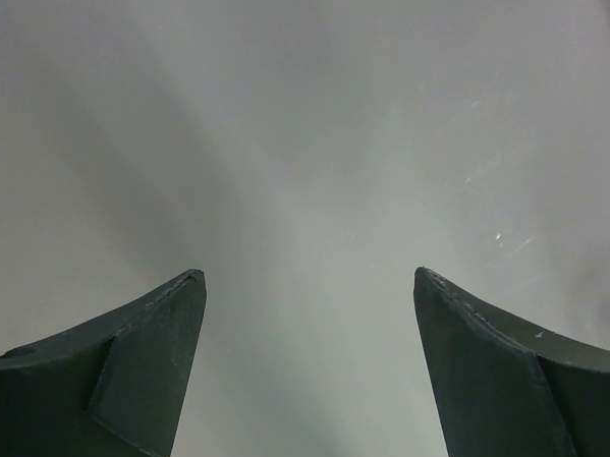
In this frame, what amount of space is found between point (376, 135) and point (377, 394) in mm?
189

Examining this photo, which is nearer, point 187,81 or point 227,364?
point 187,81

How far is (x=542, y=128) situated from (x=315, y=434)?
0.267m

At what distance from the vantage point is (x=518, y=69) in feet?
0.742

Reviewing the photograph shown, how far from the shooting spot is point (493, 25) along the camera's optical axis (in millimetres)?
218

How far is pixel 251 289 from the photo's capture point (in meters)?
0.263

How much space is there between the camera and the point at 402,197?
24.8cm

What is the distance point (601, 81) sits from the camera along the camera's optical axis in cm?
23.0

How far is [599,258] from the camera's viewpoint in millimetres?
268

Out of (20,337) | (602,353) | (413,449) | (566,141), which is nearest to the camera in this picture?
(602,353)

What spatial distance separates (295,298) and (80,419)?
200 mm

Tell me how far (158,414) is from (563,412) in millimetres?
92

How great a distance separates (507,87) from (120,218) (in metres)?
0.244

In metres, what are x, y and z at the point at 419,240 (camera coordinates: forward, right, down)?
(0.258, 0.074, 0.008)

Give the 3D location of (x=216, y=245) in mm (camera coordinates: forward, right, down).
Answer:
(253, -56, 11)

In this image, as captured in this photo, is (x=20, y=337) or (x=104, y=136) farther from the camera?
(x=20, y=337)

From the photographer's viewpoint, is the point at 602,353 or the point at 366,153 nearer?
the point at 602,353

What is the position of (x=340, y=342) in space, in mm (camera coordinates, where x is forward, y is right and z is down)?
(280, 25, 80)

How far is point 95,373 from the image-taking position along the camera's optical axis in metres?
0.075

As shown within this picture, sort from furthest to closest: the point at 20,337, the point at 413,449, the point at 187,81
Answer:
the point at 413,449, the point at 20,337, the point at 187,81

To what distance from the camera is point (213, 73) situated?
0.220 metres

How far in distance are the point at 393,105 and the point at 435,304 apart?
0.144 meters

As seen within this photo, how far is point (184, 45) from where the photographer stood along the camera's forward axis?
0.703ft
